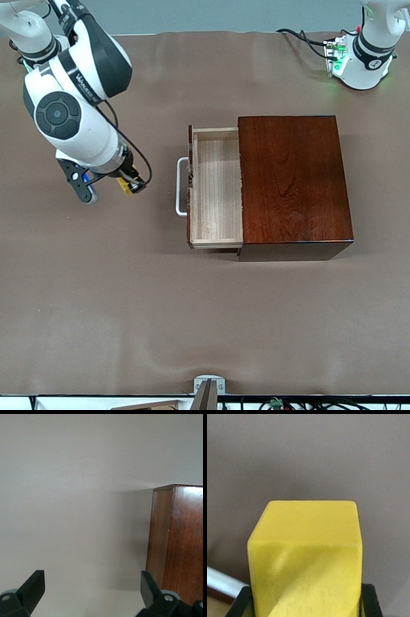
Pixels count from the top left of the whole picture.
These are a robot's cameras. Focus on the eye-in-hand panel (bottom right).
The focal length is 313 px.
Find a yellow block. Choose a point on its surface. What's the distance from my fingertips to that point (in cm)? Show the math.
Where the fingertips would meet: pixel (307, 600), depth: about 16.4 cm
Yellow block: pixel (304, 565), depth: about 13.0 cm
Ahead = object depth - fingertip depth = 13.0 - 16.4 = -3.4 cm
Right of the fingertips: about 0.1 cm
Down from the fingertips: about -2.7 cm
Distance = sqrt(ahead^2 + right^2 + down^2) = sqrt((-3.4)^2 + 0.1^2 + (-2.7)^2) = 4.3 cm
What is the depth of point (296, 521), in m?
0.147
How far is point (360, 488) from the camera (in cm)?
39.7
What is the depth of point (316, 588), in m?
0.133
